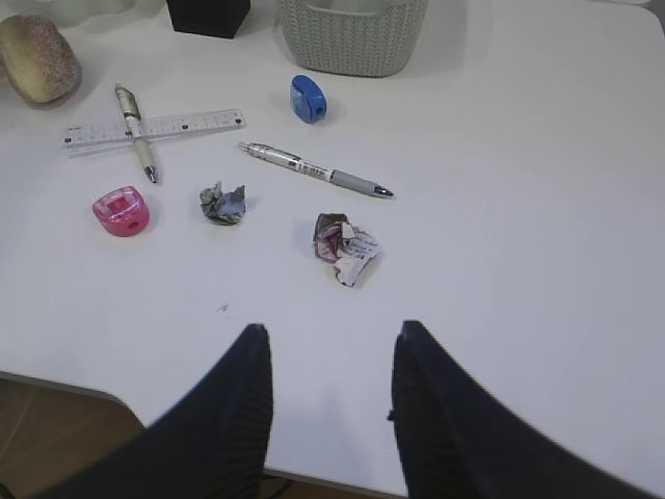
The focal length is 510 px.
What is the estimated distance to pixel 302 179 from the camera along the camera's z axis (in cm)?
45.0

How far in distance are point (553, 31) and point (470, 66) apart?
0.405 feet

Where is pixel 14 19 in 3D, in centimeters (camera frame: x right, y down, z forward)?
(-30.0, -19.7, 47.9)

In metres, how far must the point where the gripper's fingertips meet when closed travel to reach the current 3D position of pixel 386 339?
0.245

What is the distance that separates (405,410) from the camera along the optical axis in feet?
0.345

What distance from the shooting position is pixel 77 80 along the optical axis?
0.519 metres

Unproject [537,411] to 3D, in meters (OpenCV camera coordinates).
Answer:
(0.129, 0.116, 0.328)

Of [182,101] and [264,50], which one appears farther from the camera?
[264,50]

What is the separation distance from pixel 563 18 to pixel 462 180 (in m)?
0.306

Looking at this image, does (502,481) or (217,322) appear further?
(217,322)

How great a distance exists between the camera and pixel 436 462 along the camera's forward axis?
3.26 inches

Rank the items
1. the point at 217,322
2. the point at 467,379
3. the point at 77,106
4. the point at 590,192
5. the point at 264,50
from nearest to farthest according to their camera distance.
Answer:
the point at 467,379, the point at 217,322, the point at 590,192, the point at 77,106, the point at 264,50

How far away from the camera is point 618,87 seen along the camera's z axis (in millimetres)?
529

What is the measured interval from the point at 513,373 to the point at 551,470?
11.82 inches

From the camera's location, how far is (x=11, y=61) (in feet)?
1.548

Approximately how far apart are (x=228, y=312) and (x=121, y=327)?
7.5 cm

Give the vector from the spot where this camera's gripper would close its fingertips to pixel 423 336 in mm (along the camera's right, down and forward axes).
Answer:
(20, -3, -13)

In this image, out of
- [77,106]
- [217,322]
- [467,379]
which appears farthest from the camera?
[77,106]

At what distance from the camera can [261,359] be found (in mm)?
100

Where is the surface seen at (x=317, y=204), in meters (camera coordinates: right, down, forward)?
(-0.015, -0.022, 0.433)

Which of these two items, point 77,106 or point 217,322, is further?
point 77,106

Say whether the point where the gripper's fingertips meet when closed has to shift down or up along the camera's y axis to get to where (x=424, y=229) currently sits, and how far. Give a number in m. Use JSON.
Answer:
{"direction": "up", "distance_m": 0.026}

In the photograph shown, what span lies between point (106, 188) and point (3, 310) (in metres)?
0.125

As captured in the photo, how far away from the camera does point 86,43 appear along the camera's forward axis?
1.895ft

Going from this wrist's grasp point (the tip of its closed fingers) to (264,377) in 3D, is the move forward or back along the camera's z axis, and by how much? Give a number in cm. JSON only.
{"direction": "back", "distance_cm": 1.8}

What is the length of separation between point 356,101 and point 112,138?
0.234 meters

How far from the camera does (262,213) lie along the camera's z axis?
42.7 centimetres
